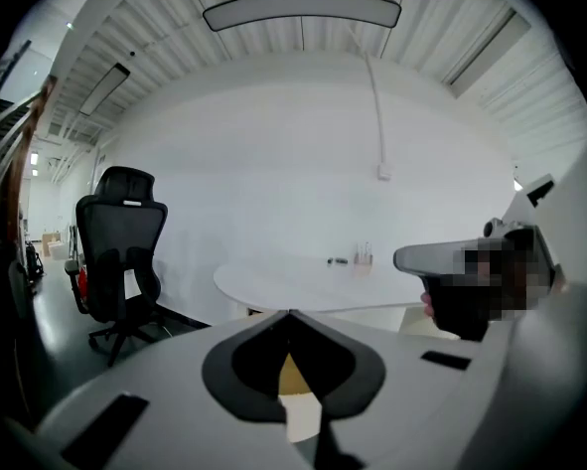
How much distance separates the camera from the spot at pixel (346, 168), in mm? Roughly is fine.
847

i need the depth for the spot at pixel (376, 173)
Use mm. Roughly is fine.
831

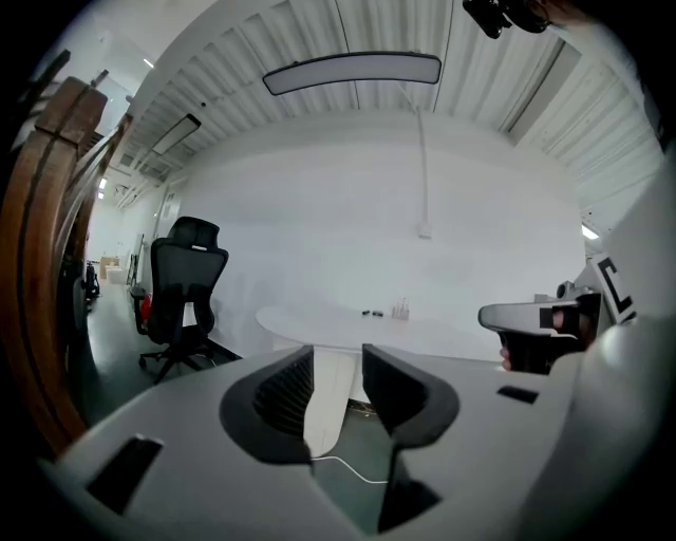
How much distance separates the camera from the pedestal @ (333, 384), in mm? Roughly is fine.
599

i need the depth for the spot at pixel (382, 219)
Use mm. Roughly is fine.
998

